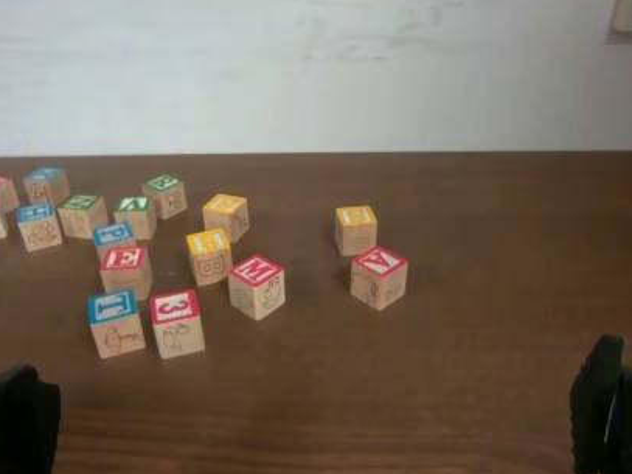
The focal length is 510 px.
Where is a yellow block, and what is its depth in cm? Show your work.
Position in the image: (205, 243)
Edges: (190, 246), (226, 237)
Size in pixels = sqrt((226 - 190)**2 + (246 - 237)**2) = 37 px
True size ~ 2.9 cm
Distance from the camera = focal length * true size / size in pixels = 510 * 2.9 / 37 = 40.0 cm
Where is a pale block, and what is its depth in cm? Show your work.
Position in the image: (256, 277)
Edges: (256, 255), (256, 319)
Size in pixels = 319 - 255 = 64 px
True size ~ 4.6 cm
Distance from the camera = focal length * true size / size in pixels = 510 * 4.6 / 64 = 36.7 cm
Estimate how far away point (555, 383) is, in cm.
30.7
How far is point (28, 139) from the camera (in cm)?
63.2
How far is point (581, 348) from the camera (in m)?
0.33
